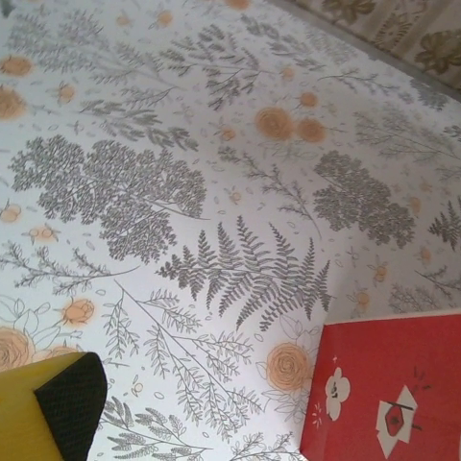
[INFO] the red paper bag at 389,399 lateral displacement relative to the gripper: 6 cm right.
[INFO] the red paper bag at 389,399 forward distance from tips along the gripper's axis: 8 cm.
